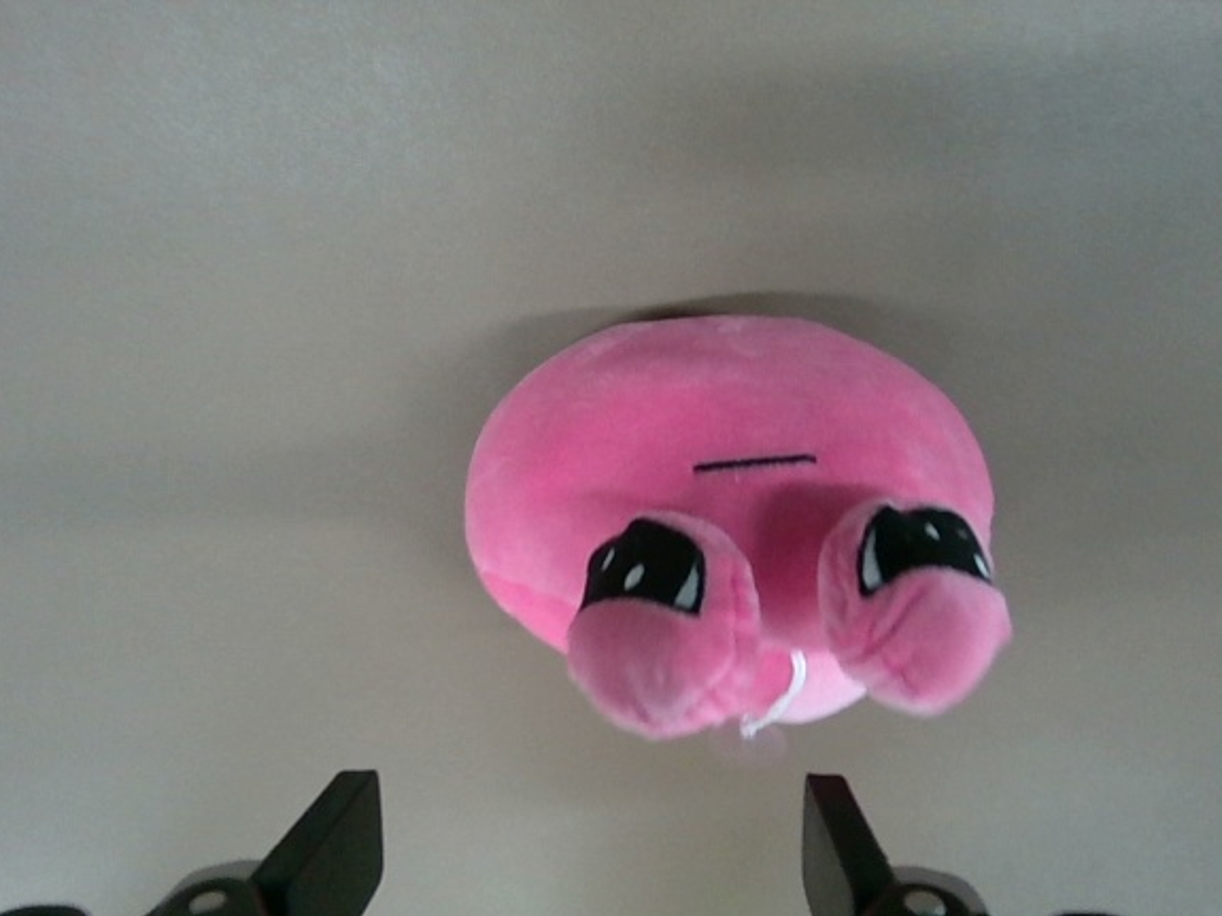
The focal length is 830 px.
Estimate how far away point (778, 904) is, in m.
0.515
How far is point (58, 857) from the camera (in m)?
0.473
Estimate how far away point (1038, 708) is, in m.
0.451
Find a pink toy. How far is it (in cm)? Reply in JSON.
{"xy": [727, 509], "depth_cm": 23.7}
